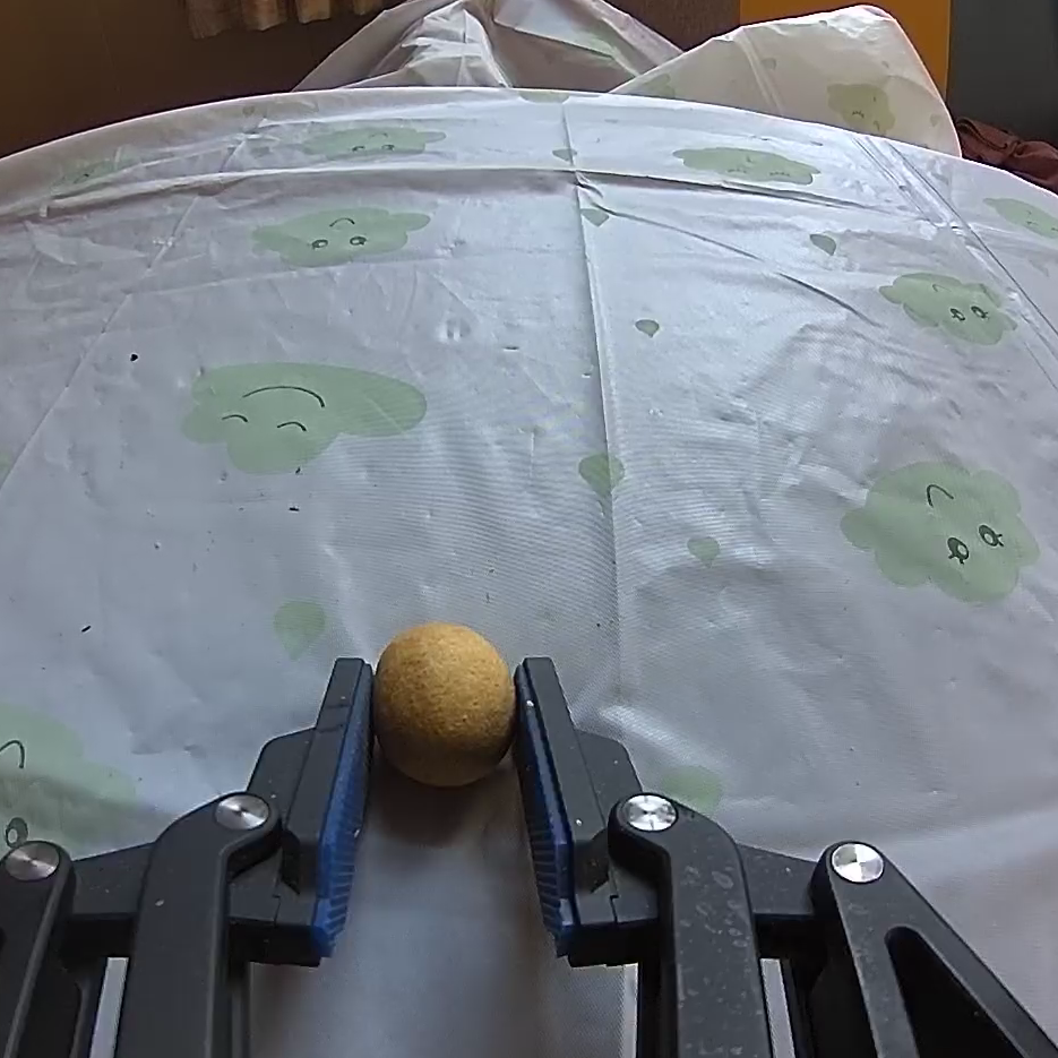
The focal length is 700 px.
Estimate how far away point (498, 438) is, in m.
0.17
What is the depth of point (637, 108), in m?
0.33
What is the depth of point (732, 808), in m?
0.11
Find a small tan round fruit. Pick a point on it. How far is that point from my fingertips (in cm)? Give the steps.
Where the fingertips would meet: pixel (445, 689), depth ≈ 12.9 cm
Small tan round fruit: pixel (441, 676), depth ≈ 10.9 cm
Forward = object depth − fingertip depth = 10.9 − 12.9 = -2.0 cm
Right of the fingertips ≈ -0.1 cm
Down from the fingertips ≈ -0.8 cm
Total distance = √(forward² + right² + down²) = √((-2.0)² + (-0.1)² + (-0.8)²) = 2.2 cm
